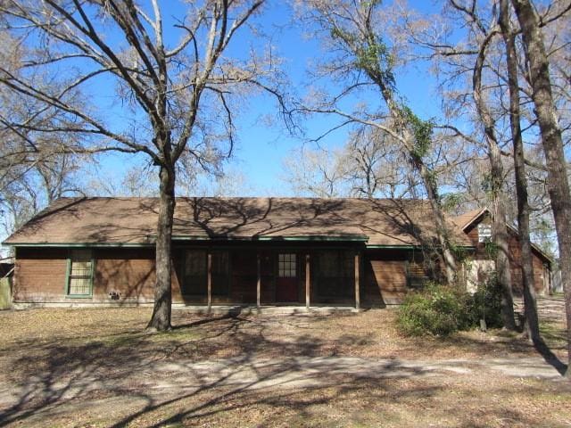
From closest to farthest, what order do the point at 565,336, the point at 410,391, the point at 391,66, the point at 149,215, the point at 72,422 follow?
the point at 72,422 → the point at 410,391 → the point at 565,336 → the point at 391,66 → the point at 149,215

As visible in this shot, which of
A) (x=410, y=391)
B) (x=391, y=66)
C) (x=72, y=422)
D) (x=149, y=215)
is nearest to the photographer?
(x=72, y=422)

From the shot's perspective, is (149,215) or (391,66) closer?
(391,66)

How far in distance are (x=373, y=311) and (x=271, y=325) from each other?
4.95 metres

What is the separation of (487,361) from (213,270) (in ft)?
39.7

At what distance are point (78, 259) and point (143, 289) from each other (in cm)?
304

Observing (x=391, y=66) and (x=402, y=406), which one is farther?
(x=391, y=66)

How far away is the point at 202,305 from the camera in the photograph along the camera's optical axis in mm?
19422

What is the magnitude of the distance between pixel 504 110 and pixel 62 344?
15.5 meters

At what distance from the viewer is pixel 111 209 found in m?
22.6

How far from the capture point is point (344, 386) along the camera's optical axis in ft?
25.7

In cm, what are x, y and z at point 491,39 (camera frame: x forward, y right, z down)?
(1483, 650, -551)

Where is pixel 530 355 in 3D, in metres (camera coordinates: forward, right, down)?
(10.57, 5.52, 3.19)

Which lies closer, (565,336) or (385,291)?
(565,336)

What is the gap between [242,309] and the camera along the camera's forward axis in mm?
18266

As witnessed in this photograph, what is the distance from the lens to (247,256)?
64.7 ft

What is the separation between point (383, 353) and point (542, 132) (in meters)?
5.93

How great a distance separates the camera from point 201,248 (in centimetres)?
1964

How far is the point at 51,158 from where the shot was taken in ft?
42.3

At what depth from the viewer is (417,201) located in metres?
19.3

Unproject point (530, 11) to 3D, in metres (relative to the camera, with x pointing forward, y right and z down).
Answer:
(8.67, 4.53, -3.75)

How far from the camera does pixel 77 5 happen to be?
32.1ft

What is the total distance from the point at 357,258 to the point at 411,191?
3.22 m
